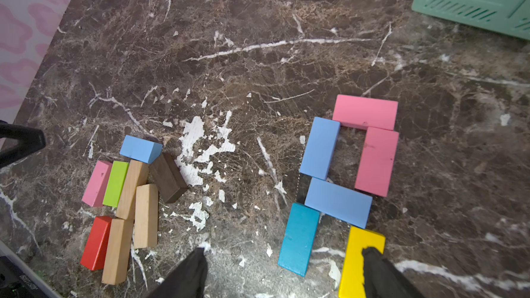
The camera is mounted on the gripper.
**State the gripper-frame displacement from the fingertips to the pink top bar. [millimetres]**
84 right; 24 up; 139 forward

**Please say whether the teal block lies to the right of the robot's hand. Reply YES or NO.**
YES

